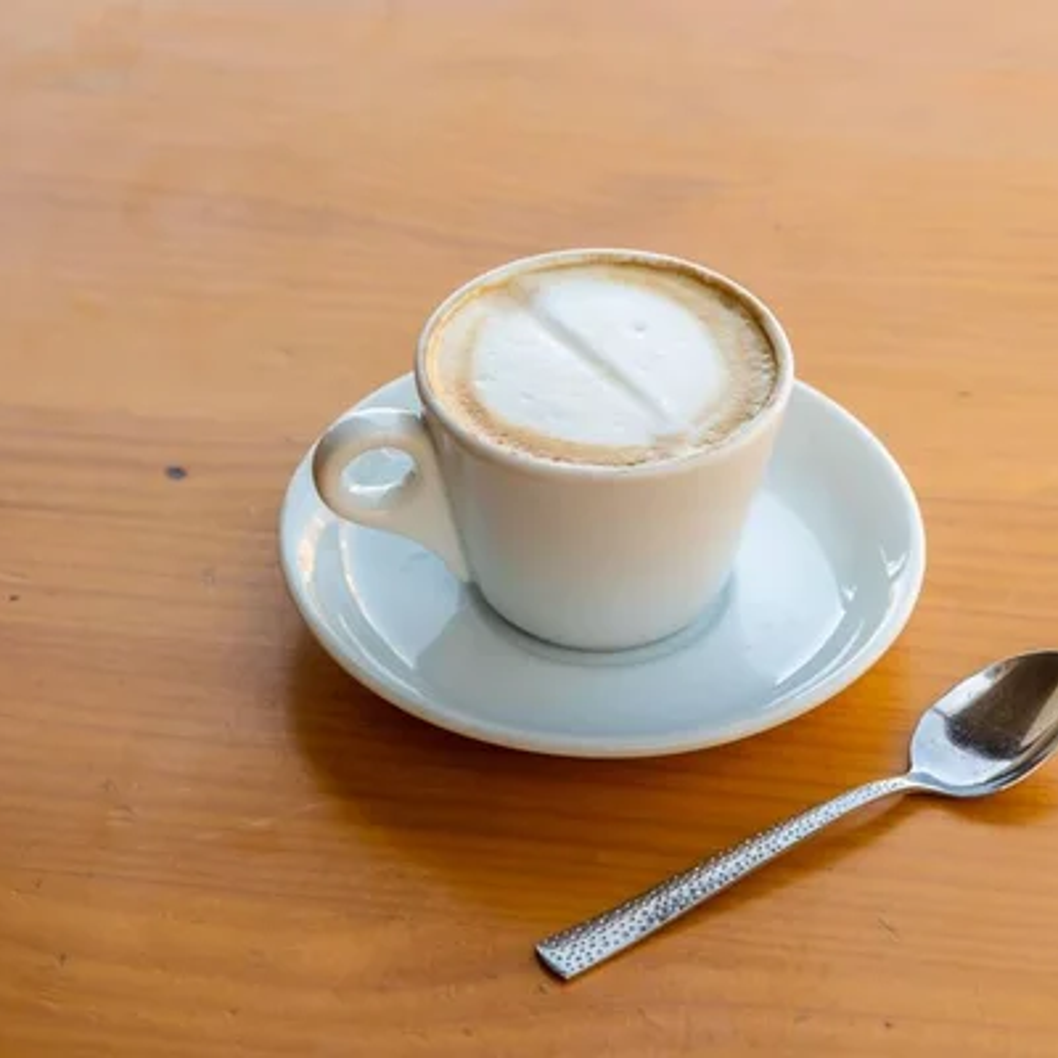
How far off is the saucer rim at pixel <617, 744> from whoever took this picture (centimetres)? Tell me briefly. Roughly 57.3 cm.
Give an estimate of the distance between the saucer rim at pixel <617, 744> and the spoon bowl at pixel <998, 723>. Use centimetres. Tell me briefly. roughly 9.0 cm
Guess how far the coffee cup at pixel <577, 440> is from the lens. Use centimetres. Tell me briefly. It's 58.1 cm away.
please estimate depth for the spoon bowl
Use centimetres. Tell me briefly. Approximately 59.9 cm.
